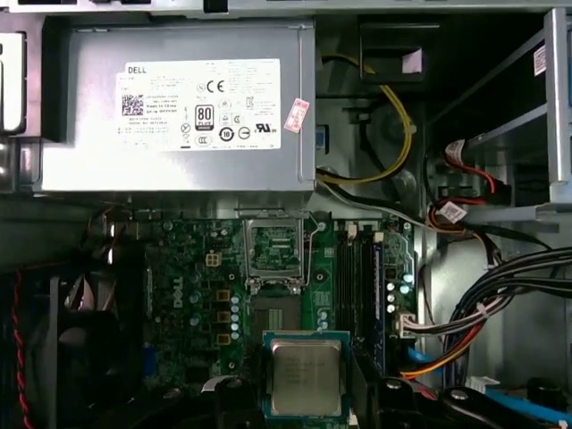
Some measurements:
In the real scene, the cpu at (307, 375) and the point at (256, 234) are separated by 7 inches, point to point.
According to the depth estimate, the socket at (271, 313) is 12 inches from the camera.
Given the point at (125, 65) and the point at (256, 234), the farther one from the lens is the point at (256, 234).
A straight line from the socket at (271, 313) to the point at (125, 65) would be 8 inches long.
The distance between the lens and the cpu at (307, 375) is 6 inches.
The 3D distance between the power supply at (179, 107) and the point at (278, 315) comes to 8 inches.
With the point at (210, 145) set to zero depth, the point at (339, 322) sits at 5 inches.
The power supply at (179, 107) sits 6 inches from the camera.
